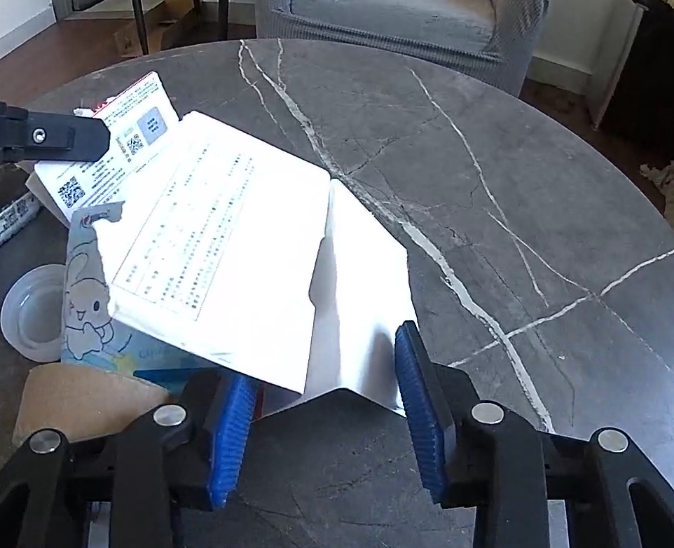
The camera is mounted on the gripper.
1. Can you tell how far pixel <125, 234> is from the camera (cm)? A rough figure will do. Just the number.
9
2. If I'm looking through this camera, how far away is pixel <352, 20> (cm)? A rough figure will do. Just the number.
84
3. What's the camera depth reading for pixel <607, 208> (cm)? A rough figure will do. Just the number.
20
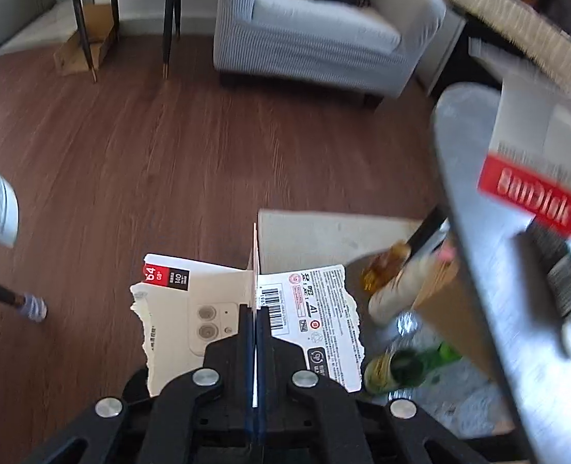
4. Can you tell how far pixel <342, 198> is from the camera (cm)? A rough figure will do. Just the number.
85
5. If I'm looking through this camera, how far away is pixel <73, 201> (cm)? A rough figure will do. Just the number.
67
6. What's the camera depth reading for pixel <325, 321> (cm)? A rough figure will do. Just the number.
15
